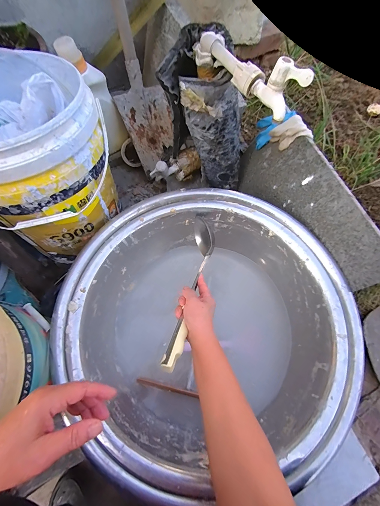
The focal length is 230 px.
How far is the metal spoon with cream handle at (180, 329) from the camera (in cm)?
49.2
